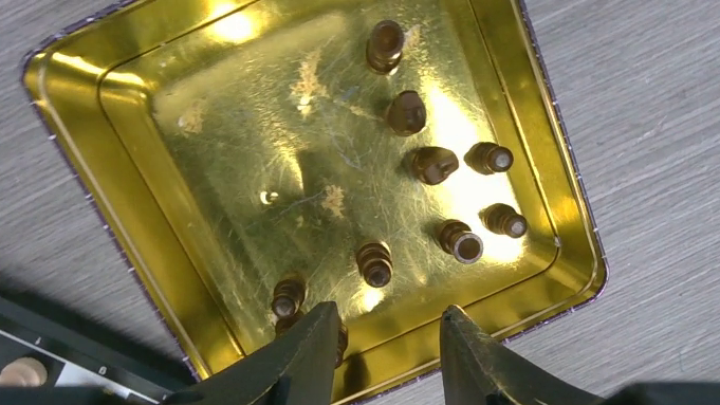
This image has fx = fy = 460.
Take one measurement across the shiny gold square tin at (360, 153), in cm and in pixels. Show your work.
Real size ≈ 17.0 cm
Opposite edges: (124, 250), (544, 79)
Size in the image = √((544 - 124)² + (250 - 79)²) = 453 px
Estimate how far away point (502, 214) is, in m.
0.214
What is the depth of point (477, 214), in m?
0.227
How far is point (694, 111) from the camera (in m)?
0.227
